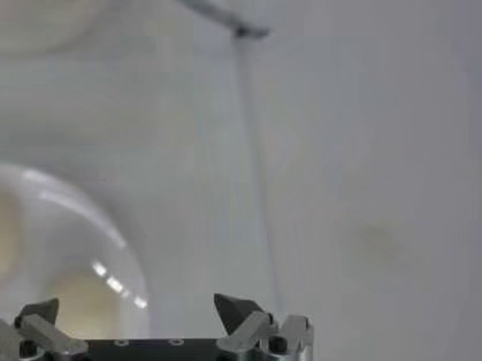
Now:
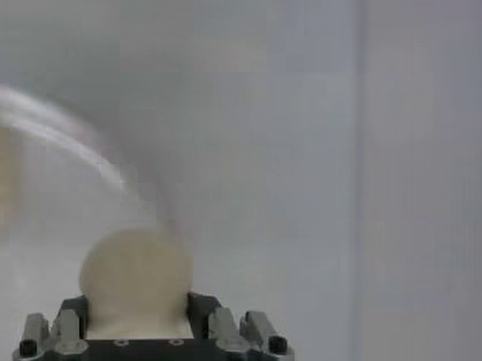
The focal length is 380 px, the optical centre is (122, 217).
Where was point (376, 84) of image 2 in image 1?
[264, 129]
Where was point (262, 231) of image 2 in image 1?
[203, 246]
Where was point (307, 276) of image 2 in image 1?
[240, 276]
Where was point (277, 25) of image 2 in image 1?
[189, 95]
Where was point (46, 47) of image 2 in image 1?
[28, 129]
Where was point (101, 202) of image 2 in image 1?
[84, 240]
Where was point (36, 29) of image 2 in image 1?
[19, 116]
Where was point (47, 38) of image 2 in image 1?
[28, 122]
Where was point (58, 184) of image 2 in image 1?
[50, 230]
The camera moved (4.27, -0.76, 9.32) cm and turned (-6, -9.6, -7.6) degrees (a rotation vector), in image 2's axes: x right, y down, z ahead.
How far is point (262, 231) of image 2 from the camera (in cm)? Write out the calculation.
Match in image 1: (203, 246)
Lens distortion: small
With the camera's turn undone = (203, 246) rotated by (6, 9.6, 7.6) degrees = (270, 222)
Parallax in y = 222 - 231 = -9 px, too small to triangulate
Depth by eye: about 35.7 cm
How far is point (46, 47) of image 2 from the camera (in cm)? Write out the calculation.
Match in image 1: (28, 129)
Lens distortion: small
With the camera's turn undone = (28, 129) rotated by (6, 9.6, 7.6) degrees = (107, 81)
Parallax in x = 107 - 46 = 61 px
Pixels from centre = 107 - 122 = -15 px
Depth = (focal length * move right - pixels from centre * move ahead) / parallax = (380 * 4.27 - (-15) * 9.32) / 61 = (1622.6 - (-139.8)) / 61 = 1762.4 / 61 = 28.9 cm
